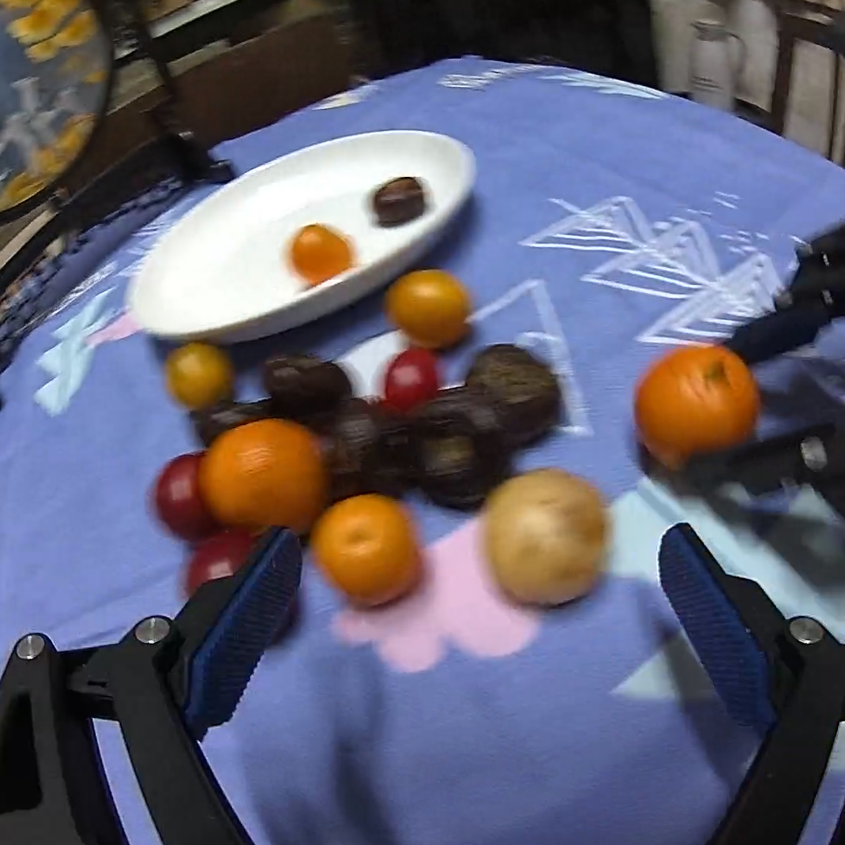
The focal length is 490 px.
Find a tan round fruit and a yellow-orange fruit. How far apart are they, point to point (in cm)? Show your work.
Tan round fruit: pixel (547, 534), depth ≈ 13.0 cm
Yellow-orange fruit: pixel (427, 307), depth ≈ 20.7 cm
Difference across the image ≈ 8.7 cm
Depth difference = 20.7 - 13.0 = 7.7 cm
Total distance = √(difference across the image² + depth difference²) = √(8.7² + 7.7²) = 11.6 cm
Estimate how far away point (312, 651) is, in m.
0.143
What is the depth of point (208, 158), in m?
0.469
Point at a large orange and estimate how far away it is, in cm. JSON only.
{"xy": [695, 401], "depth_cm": 14.0}
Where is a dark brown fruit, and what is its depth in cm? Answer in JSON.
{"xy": [399, 198], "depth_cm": 28.8}
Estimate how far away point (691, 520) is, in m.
0.152
